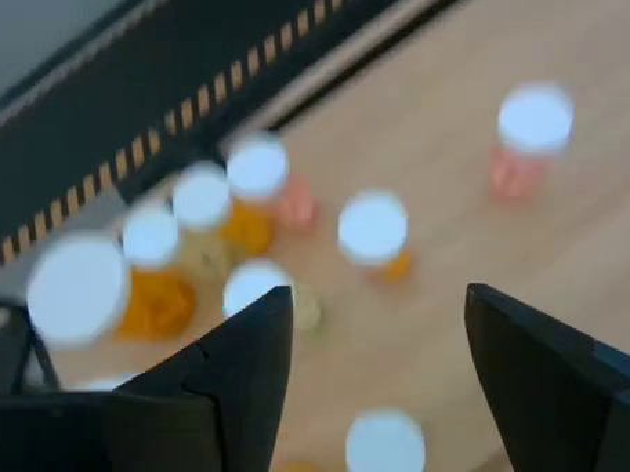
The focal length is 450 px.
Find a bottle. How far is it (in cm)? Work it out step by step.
Position in the image: (536, 112)
Opposite edges: (498, 136), (563, 149)
Span in the image = sqrt((563 - 498)^2 + (149 - 136)^2) = 66 px
Actual span ≈ 2.4 cm
Depth = focal length * actual span / span in the image = 450 * 2.4 / 66 = 16.4 cm
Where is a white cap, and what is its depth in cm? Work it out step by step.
Position in the image: (79, 279)
Opposite edges: (29, 310), (127, 269)
Span in the image = sqrt((127 - 29)^2 + (310 - 269)^2) = 106 px
Actual span ≈ 4.5 cm
Depth = focal length * actual span / span in the image = 450 * 4.5 / 106 = 19.1 cm
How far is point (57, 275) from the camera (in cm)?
18.4
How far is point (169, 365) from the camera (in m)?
0.07
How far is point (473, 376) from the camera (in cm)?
20.4
